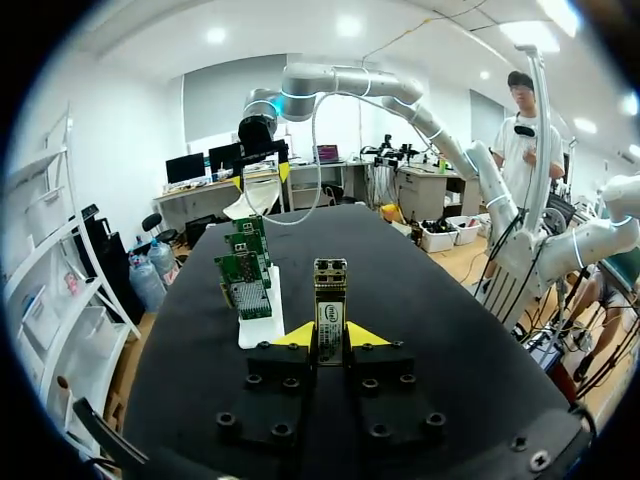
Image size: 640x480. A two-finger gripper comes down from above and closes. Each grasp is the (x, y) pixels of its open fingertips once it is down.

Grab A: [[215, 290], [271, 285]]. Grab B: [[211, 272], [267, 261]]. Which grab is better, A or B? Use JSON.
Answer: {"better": "B", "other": "misses"}

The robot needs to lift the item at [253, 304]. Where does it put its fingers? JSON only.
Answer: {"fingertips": [[214, 273], [262, 261]]}

